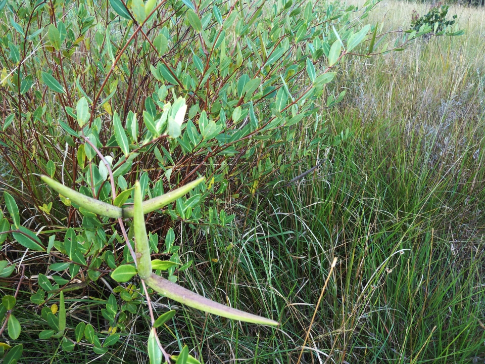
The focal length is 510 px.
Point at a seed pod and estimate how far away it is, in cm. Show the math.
Position in the image: (202, 301)
Edges: (145, 281), (276, 325)
Apparent size = √((276 − 145)² + (325 − 281)²) = 138 px
True size ≈ 8.5 cm
Depth = focal length × true size ÷ apparent size = 510 × 8.5 ÷ 138 = 31.4 cm
